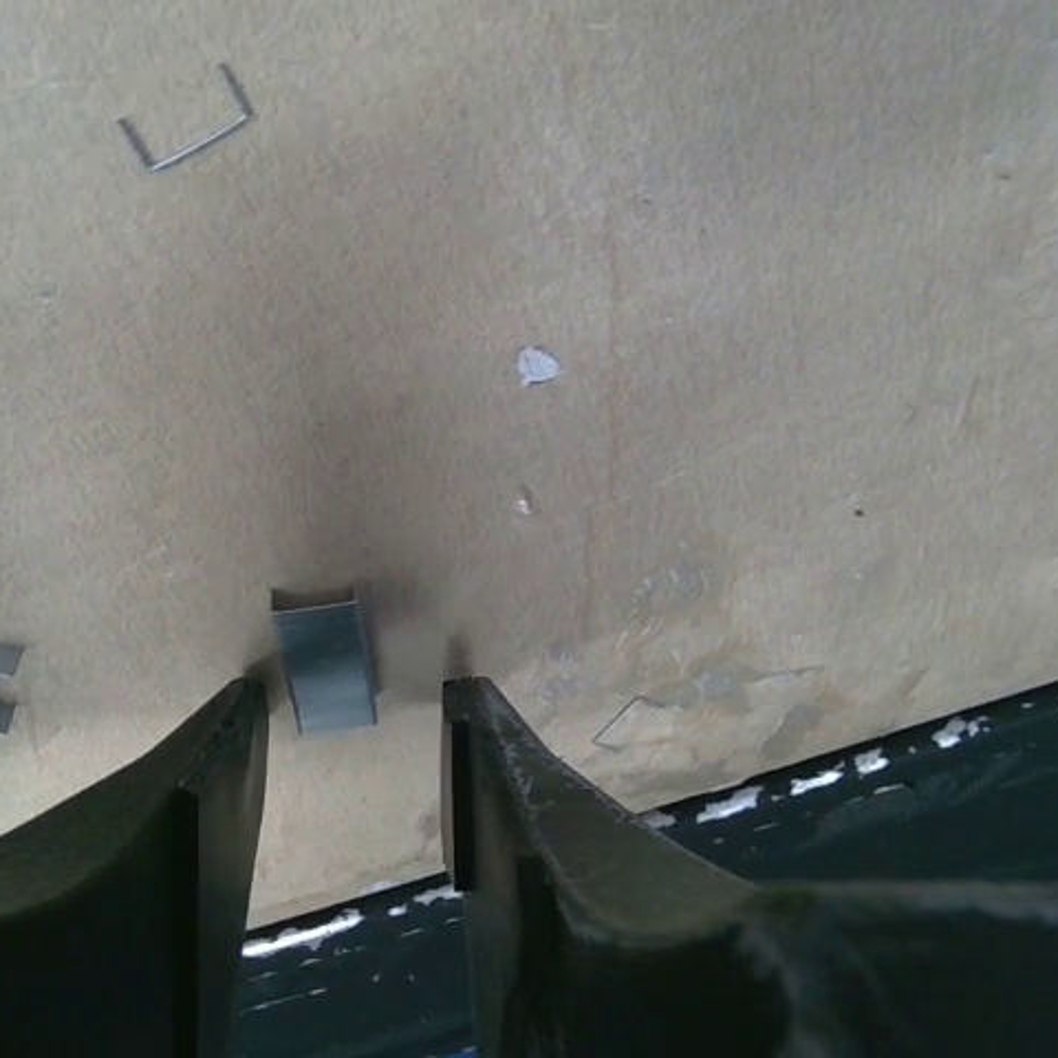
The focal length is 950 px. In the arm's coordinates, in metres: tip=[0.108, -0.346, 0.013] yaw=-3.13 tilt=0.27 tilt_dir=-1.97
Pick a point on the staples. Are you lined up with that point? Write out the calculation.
Staples: at (325, 662)
Spot straight below the gripper: (364, 687)
Offset right in the image ≈ -0.006 m
Offset up in the image ≈ 0.005 m
Image right, in the arm's axes = (cos(yaw), sin(yaw)) = (cos(-3.13), sin(-3.13)) = (-1.000, -0.012)
Image up, in the arm's axes = (-sin(yaw), cos(yaw)) = (0.012, -1.000)
Move = offset right * image right + offset up * image up = -0.006 * (-1.000, -0.012) + 0.005 * (0.012, -1.000) = (0.006, -0.005) m
Target = tip + move = (0.108, -0.346) + (0.006, -0.005) = (0.114, -0.351) m
Distance to move = sqrt(0.006^2 + (-0.005)^2) = 0.008 m
Lined up (within 0.02 m)? 0.008 < 0.02, so yes
